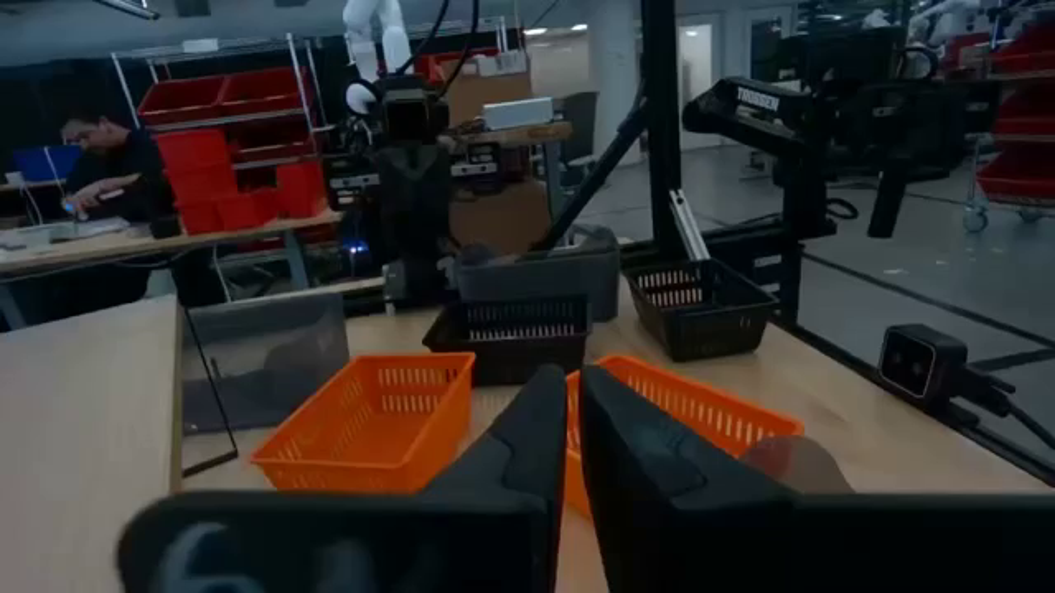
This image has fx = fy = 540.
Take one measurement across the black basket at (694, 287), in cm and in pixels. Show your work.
Real size ~ 13.4 cm
Edges: (640, 317), (773, 298)
Apparent size = sqrt((773 - 640)**2 + (317 - 298)**2) = 134 px
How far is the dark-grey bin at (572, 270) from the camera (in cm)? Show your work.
Real size ~ 18.4 cm
Edges: (457, 273), (618, 273)
Apparent size = 618 - 457 = 161 px
Distance = focal length * real size / apparent size = 540 * 18.4 / 161 = 61.7 cm
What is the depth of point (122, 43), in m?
3.923
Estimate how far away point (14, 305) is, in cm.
254.8
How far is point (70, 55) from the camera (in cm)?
387.1
